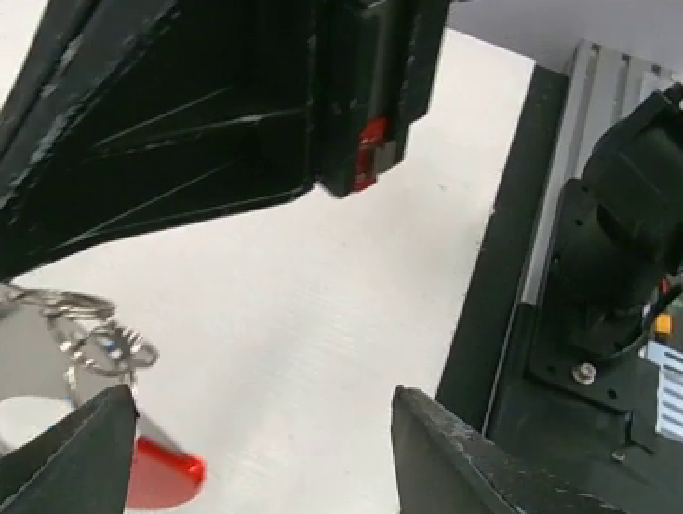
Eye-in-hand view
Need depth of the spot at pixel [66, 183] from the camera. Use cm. 14.7 cm
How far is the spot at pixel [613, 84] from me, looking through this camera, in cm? 70.1 cm
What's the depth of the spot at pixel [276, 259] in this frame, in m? 0.488 m
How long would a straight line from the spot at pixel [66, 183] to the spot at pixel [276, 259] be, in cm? 34.2 cm
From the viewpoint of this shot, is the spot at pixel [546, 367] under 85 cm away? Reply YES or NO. YES
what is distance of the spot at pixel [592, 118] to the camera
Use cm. 66.2 cm
